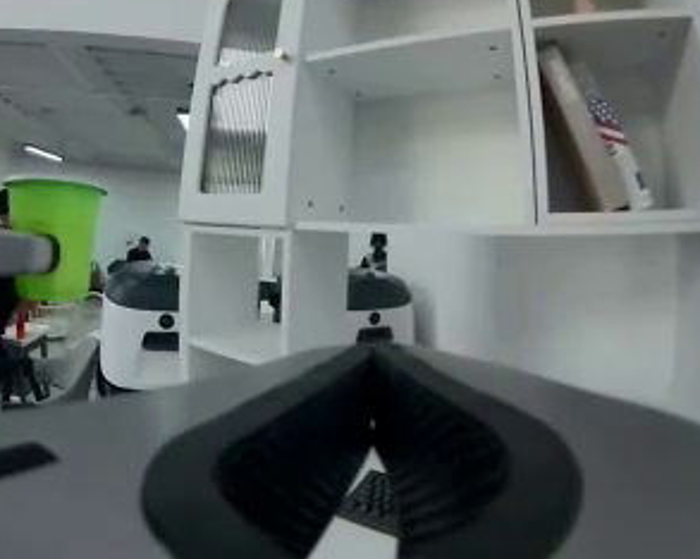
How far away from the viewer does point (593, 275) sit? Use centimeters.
Maybe 79.7 centimeters.
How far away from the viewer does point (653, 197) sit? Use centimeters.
Maybe 54.7 centimeters.
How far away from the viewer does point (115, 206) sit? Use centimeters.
Maybe 602.7 centimeters.
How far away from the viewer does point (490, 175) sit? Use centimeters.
Maybe 68.5 centimeters.
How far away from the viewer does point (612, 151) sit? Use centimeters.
Maybe 42.6 centimeters.
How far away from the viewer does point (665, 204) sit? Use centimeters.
Maybe 53.6 centimeters.
